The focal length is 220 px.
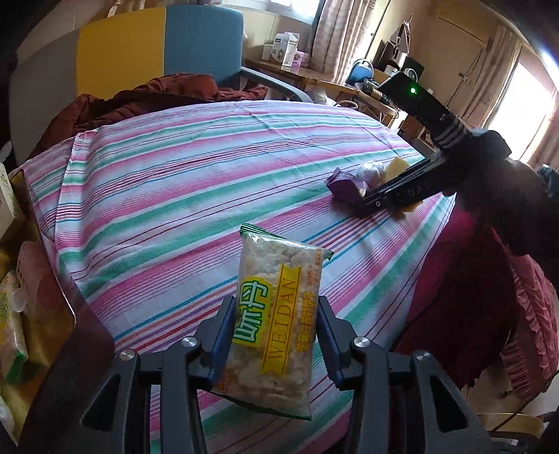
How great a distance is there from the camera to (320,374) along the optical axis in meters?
0.137

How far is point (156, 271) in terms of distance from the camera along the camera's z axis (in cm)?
15.3

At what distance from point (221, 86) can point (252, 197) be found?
89.1 cm

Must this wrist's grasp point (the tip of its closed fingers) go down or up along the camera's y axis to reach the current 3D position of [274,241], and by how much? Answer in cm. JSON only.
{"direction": "up", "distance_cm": 3.6}

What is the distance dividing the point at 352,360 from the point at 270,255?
0.210 ft

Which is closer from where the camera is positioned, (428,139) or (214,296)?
(214,296)

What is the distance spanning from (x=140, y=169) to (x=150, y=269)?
0.146 metres

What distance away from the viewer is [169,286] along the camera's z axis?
0.150 metres

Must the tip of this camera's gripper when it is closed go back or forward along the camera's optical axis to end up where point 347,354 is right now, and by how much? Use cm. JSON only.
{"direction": "back", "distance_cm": 6.1}

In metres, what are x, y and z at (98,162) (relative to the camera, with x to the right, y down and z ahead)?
(-0.247, -0.114, 0.209)

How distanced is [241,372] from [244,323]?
2.4 centimetres

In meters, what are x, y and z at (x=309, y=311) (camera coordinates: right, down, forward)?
(0.017, 0.033, 0.100)

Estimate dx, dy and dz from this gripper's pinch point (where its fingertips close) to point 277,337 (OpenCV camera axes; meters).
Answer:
(0.002, 0.009, -0.037)

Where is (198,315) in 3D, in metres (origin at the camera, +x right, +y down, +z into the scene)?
(-0.055, 0.052, 0.143)

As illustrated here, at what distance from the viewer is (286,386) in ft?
0.272

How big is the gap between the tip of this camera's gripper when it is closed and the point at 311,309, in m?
0.035

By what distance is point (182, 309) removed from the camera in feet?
0.466

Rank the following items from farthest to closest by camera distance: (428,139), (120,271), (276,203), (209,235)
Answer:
(428,139), (276,203), (209,235), (120,271)

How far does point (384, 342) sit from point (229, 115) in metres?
0.425

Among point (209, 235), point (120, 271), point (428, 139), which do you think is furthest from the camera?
point (428, 139)

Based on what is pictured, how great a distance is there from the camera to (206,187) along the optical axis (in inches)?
8.70

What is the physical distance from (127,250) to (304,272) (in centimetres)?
15.1

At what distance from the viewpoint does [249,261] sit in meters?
0.108

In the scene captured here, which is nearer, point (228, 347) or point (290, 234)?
point (228, 347)

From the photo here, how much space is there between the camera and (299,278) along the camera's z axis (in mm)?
106

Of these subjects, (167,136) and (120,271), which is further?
(167,136)

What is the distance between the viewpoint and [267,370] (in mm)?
86
